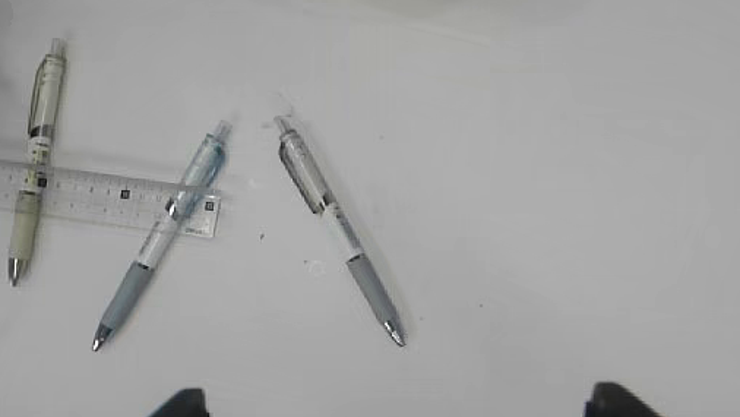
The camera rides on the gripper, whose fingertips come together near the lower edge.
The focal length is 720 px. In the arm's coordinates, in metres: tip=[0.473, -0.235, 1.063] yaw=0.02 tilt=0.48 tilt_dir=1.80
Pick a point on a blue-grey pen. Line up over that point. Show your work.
Blue-grey pen: at (209, 158)
Where the gripper would land: (437, 320)
Error right in the image ≈ -0.130 m
Error up in the image ≈ 0.094 m
Image right, in the arm's axes = (cos(yaw), sin(yaw)) = (cos(0.02), sin(0.02)) = (1.000, 0.020)
Image up, in the arm's axes = (-sin(yaw), cos(yaw)) = (-0.020, 1.000)
Move = error right × image right + error up × image up = -0.130 × (1.000, 0.020) + 0.094 × (-0.020, 1.000) = (-0.132, 0.091) m
Goal = tip + move = (0.473, -0.235) + (-0.132, 0.091) = (0.341, -0.144) m
Length of the move = √((-0.132)² + 0.091²) = 0.160 m
Already lined up (within 0.02 m)? 0.160 ≥ 0.02, so no
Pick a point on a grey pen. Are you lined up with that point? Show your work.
Grey pen: at (300, 163)
Where the gripper would land: (437, 320)
Error right in the image ≈ -0.076 m
Error up in the image ≈ 0.090 m
Image right, in the arm's axes = (cos(yaw), sin(yaw)) = (cos(0.02), sin(0.02)) = (1.000, 0.020)
Image up, in the arm's axes = (-sin(yaw), cos(yaw)) = (-0.020, 1.000)
Move = error right × image right + error up × image up = -0.076 × (1.000, 0.020) + 0.090 × (-0.020, 1.000) = (-0.078, 0.088) m
Goal = tip + move = (0.473, -0.235) + (-0.078, 0.088) = (0.395, -0.147) m
Length of the move = √((-0.078)² + 0.088²) = 0.118 m
Lined up (within 0.02 m)? 0.118 ≥ 0.02, so no
